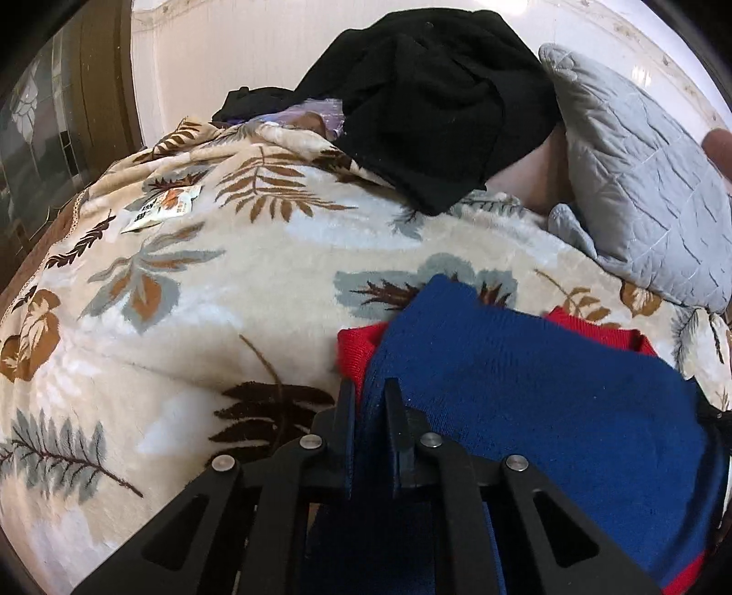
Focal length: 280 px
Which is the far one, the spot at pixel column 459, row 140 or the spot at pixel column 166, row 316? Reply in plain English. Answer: The spot at pixel column 459, row 140 lies farther out.
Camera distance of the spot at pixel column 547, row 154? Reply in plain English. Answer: That's 29.6cm.
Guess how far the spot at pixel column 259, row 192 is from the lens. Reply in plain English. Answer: The camera is 26.3cm from the spot at pixel column 259, row 192.
